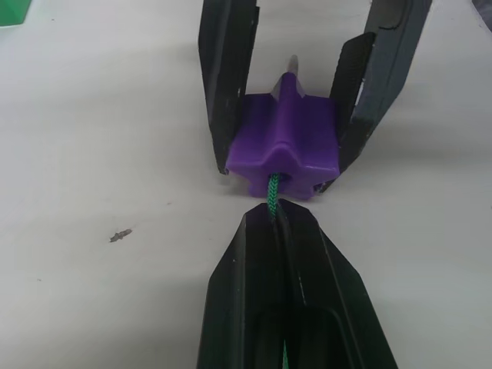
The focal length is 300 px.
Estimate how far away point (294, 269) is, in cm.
6.4
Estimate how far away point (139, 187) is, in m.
0.118
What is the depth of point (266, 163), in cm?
8.8
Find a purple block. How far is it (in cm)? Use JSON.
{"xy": [282, 145], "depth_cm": 8.2}
